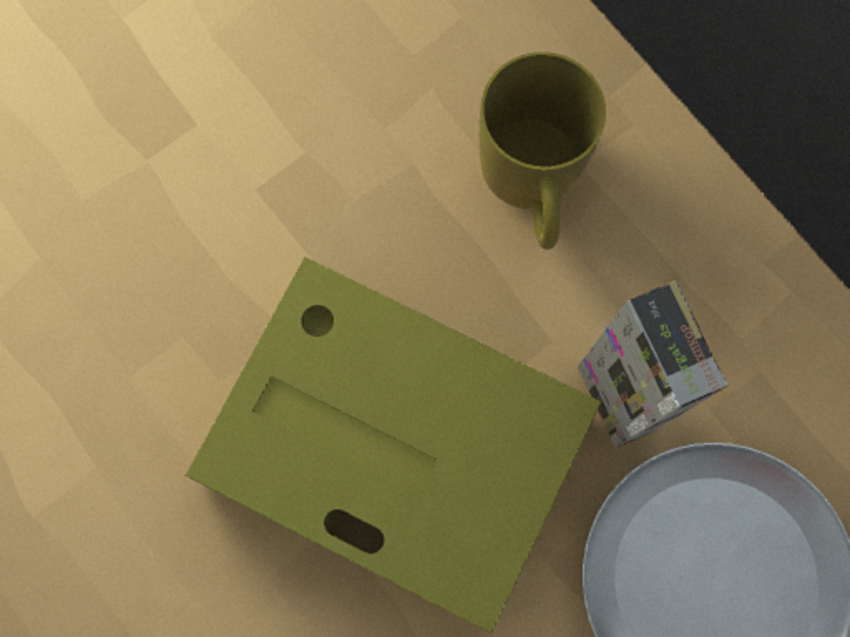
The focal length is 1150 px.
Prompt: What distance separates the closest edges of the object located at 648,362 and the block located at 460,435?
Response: 0.6 centimeters

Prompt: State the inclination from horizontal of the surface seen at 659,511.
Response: 0 deg

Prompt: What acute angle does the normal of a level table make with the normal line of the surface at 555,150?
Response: 0 deg

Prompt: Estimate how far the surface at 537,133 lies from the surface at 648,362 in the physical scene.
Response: 25.1 centimeters

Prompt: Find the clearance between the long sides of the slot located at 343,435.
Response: 2.4 centimeters

